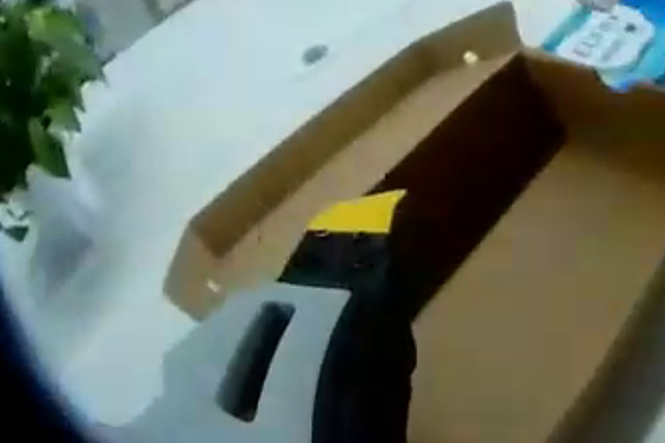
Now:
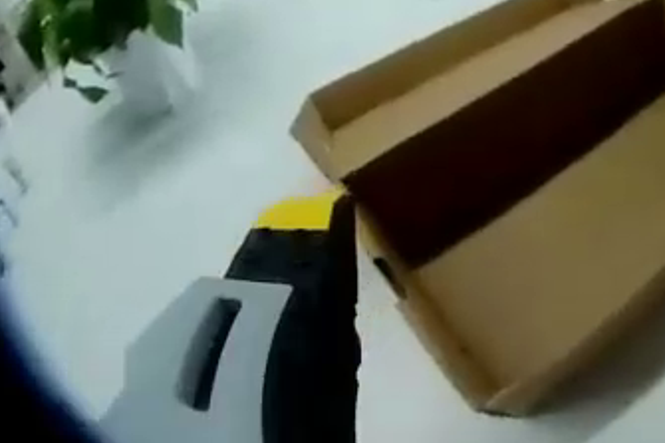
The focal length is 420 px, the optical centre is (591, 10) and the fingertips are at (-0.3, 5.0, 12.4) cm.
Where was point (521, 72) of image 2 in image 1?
[392, 167]
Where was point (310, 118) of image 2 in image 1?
[191, 250]
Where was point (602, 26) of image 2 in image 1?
[465, 101]
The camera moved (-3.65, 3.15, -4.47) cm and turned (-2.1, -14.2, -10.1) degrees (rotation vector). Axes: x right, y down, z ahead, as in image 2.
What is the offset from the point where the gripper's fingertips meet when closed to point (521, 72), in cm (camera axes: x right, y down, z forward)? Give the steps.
Match in image 1: (392, 167)
Lens distortion: too large to triangulate
Depth by eye ≈ 27.2 cm
Right of the camera = (x - centre x) * depth / focal length = (521 - 591) * 27.2 / 420 = -4.5 cm
Down from the camera = (y - centre y) * depth / focal length = (72 - 10) * 27.2 / 420 = 4.0 cm
Offset = (right, down, depth) - fingertips = (-4.5, 4.0, 27.2) - (-0.3, 5.0, 12.4) = (-4.2, -1.0, 14.8) cm
Would the fingertips close on that exact spot? no
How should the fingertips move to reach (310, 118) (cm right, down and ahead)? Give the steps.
Match in image 1: (191, 250)
Lens distortion: too large to triangulate
Depth by eye ≈ 25.7 cm
Right of the camera ≈ -21.1 cm
Down from the camera ≈ 8.1 cm
Offset = (right, down, depth) - fingertips = (-21.1, 8.1, 25.7) - (-0.3, 5.0, 12.4) = (-20.8, 3.1, 13.3) cm
Would the fingertips close on that exact spot? no
